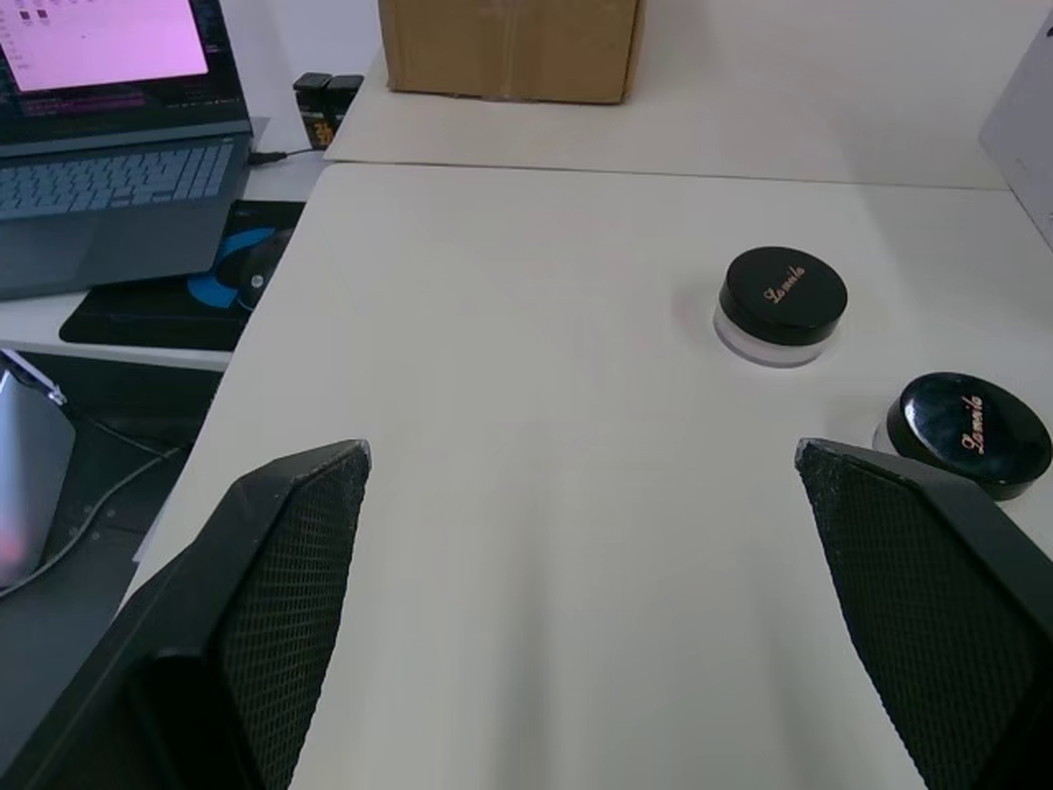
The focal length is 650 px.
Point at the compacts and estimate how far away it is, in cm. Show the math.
Pixel: (785, 305)
Edge pixels: (724, 282), (833, 333)
Span in the image = √((833 - 724)² + (333 - 282)²) = 120 px
Real span ≈ 5.0 cm
Distance = focal length · real span / span in the image = 650 · 5.0 / 120 = 27.1 cm
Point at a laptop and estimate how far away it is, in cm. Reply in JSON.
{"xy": [115, 150], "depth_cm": 68.5}
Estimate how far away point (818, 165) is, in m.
0.394
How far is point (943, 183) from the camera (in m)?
0.376
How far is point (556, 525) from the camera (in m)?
0.235
